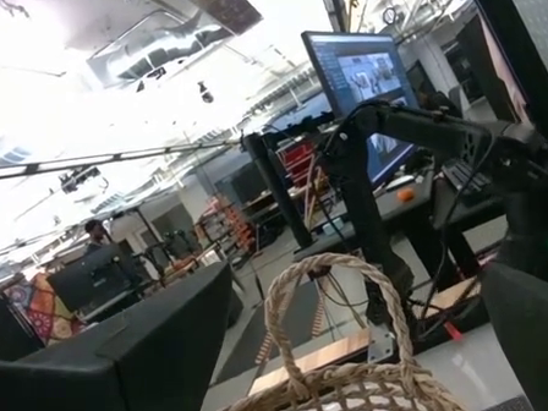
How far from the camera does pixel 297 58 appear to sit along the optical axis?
4943 millimetres

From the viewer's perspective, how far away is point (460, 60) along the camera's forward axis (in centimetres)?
457.8

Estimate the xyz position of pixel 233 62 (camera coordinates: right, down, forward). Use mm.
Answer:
(-486, -1752, 4986)

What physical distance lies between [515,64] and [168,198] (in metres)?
4.818

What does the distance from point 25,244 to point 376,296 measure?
5.001 m

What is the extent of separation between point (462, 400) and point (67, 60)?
384.2cm

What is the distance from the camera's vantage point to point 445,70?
4.639 m

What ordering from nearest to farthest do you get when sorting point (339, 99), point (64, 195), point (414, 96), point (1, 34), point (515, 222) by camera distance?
point (515, 222), point (339, 99), point (414, 96), point (1, 34), point (64, 195)

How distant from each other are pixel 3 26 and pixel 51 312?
10.218ft

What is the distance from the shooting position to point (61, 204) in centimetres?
479.8

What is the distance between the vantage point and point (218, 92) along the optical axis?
500.8cm

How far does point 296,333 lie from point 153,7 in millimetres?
2892

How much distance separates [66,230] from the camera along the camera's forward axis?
4803 millimetres

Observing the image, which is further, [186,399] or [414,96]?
[414,96]

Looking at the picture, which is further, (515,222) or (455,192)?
(455,192)

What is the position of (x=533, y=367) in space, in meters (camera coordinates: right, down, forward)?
(0.057, 0.035, 0.079)

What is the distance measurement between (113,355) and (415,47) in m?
5.273

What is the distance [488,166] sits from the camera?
435mm

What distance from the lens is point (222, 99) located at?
5024mm

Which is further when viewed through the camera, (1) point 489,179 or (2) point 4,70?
(2) point 4,70

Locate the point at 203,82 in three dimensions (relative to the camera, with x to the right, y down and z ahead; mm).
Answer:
(-836, -1495, 4976)

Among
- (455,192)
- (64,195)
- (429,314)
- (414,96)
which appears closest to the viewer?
(429,314)

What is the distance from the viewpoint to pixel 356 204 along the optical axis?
0.612m
